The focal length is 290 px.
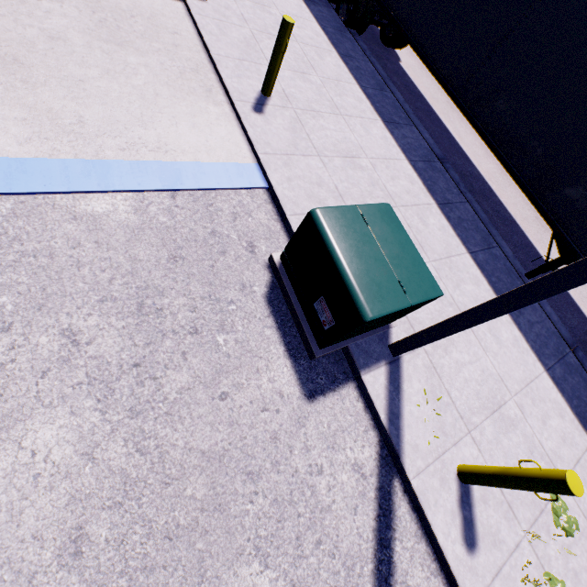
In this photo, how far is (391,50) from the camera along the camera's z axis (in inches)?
404

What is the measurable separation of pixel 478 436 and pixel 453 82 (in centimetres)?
734

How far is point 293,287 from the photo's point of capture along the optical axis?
3.82 metres

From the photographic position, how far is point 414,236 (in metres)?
5.46

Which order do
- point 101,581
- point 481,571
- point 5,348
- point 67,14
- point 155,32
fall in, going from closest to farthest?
point 101,581 < point 5,348 < point 481,571 < point 67,14 < point 155,32

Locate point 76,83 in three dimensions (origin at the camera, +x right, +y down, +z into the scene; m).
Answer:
(-3.01, -2.91, 4.08)

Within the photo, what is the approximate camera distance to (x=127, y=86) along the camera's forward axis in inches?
174

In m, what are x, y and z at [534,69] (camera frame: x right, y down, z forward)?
(4.50, -4.19, 5.48)

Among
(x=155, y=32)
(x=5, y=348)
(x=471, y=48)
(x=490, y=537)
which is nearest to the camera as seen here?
(x=5, y=348)

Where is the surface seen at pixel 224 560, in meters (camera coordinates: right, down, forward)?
(-0.60, 2.30, 2.53)

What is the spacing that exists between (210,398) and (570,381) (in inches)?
252

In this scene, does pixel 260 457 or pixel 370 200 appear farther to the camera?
pixel 370 200

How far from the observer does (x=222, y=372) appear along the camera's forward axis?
10.5ft

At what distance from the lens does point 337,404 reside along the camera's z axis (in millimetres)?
3561

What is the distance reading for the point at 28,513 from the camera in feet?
7.24

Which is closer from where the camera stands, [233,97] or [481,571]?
[481,571]

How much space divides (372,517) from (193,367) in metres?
2.51

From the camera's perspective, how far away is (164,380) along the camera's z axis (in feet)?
9.68

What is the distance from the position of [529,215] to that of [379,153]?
574 cm

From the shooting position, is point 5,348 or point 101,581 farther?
point 5,348

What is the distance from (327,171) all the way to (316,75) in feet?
10.3

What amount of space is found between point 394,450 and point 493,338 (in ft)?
9.75

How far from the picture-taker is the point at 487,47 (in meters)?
6.01
